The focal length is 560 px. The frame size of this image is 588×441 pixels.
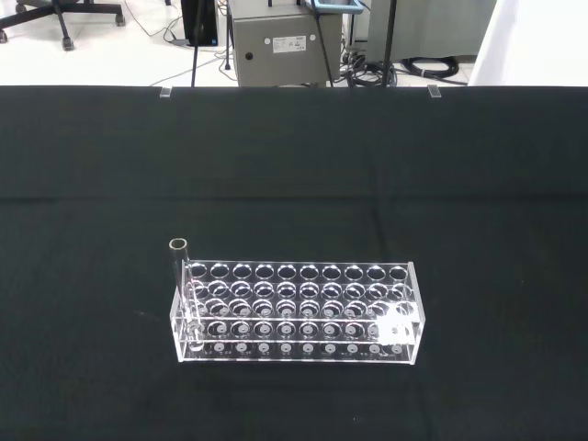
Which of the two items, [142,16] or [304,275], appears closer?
[304,275]

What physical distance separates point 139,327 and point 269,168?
34.0cm

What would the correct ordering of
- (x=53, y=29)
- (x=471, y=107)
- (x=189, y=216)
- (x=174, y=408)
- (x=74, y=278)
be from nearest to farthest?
(x=174, y=408), (x=74, y=278), (x=189, y=216), (x=471, y=107), (x=53, y=29)

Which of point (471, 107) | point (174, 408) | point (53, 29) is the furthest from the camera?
point (53, 29)

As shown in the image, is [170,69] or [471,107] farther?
[170,69]

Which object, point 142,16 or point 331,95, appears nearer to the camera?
point 331,95

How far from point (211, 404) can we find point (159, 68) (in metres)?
2.527

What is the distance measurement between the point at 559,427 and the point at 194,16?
2653mm

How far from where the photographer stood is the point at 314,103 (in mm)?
1030

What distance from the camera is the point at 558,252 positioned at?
2.419 ft

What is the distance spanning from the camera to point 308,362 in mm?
597

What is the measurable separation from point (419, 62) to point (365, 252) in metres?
2.309

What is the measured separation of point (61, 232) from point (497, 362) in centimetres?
55.9

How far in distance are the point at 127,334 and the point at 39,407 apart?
0.109 m

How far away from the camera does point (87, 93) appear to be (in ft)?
3.392

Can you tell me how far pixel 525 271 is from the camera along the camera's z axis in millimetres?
709

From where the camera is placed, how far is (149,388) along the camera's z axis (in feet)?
1.867

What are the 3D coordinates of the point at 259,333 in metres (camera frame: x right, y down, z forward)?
(-0.039, 0.118, 0.586)

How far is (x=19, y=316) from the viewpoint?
635mm

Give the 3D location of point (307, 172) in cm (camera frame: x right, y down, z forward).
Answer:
(1.7, -7.6, 86.3)

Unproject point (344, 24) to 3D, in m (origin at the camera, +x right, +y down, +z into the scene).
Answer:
(0.234, -0.953, 2.722)

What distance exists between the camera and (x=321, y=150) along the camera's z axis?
910 mm

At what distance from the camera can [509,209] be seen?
2.631 feet
